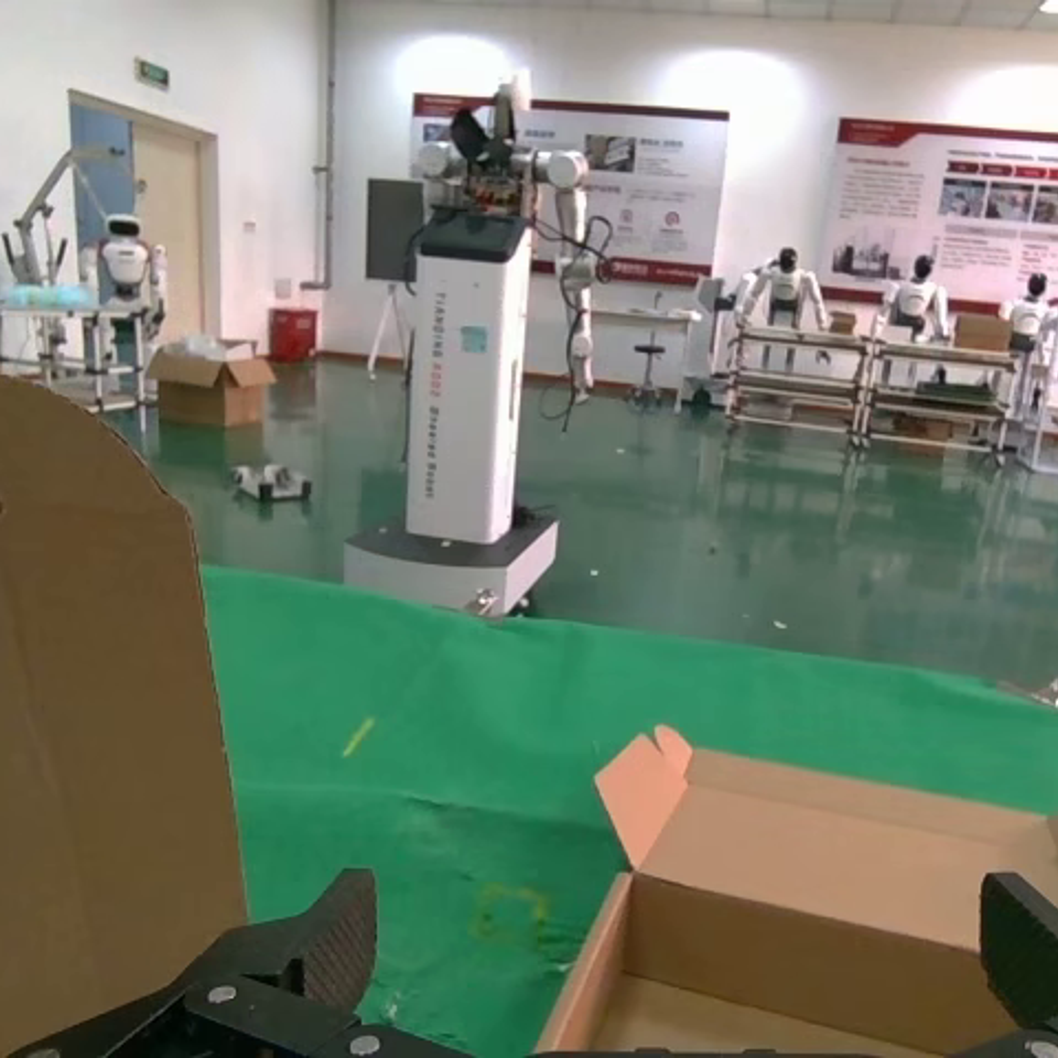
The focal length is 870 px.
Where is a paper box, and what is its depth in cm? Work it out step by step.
Position in the image: (203, 391)
Endpoints: (206, 423), (213, 359)
Apparent size = √((213 - 206)² + (423 - 359)²) = 64 px
Physical size ≈ 35.4 cm
Distance from the camera = focal length · physical size / apparent size = 870 · 35.4 / 64 = 481.2 cm
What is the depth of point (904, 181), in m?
6.072
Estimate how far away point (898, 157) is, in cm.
604.4
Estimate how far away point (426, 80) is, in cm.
638.1
